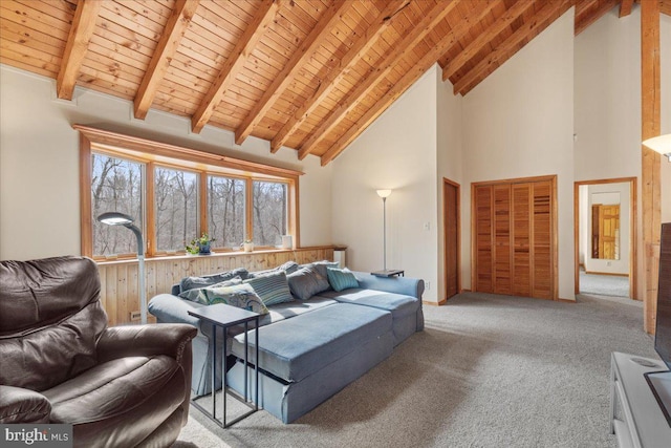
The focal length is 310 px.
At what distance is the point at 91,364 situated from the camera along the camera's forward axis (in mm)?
1716

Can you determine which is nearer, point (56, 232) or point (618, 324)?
point (56, 232)

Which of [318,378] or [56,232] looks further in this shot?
[56,232]

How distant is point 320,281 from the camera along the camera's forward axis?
358cm

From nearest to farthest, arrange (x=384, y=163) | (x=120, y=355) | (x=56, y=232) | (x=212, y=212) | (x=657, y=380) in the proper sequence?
1. (x=657, y=380)
2. (x=120, y=355)
3. (x=56, y=232)
4. (x=212, y=212)
5. (x=384, y=163)

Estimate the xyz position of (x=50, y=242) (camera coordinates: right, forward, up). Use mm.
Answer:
(-2566, 2754, -170)

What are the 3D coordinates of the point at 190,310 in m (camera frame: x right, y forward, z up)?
(-1.04, 2.19, -0.62)

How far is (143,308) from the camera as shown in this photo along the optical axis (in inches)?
92.5

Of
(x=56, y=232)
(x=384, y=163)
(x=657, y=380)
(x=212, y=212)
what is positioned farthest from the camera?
(x=384, y=163)

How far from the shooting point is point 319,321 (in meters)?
2.49

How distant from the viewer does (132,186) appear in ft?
11.6

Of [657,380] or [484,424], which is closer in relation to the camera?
[657,380]

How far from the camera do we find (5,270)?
163 centimetres

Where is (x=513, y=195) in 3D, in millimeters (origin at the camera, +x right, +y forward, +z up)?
(3041, 5227, 484)

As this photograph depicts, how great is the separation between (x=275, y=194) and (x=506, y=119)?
4.18 m

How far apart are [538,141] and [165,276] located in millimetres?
5803

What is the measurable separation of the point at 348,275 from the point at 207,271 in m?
1.78

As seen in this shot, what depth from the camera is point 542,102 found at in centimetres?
498

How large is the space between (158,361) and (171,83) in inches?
115

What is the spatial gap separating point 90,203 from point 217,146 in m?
1.62

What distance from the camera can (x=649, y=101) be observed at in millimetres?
3328

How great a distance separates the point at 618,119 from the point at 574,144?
79 centimetres

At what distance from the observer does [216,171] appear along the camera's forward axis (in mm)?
4305
